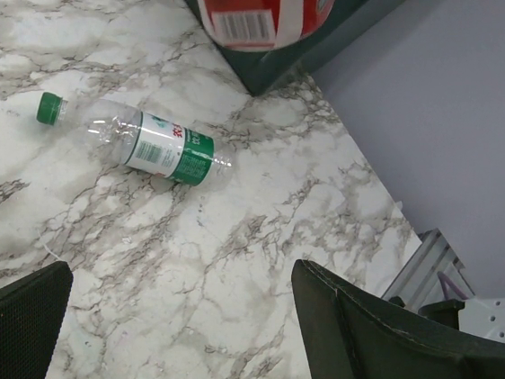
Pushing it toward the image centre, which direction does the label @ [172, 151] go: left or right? right
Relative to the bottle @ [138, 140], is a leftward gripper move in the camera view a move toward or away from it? toward
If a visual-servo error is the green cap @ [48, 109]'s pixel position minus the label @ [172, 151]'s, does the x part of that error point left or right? left
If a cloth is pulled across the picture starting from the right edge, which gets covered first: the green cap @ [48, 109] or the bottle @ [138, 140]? the bottle
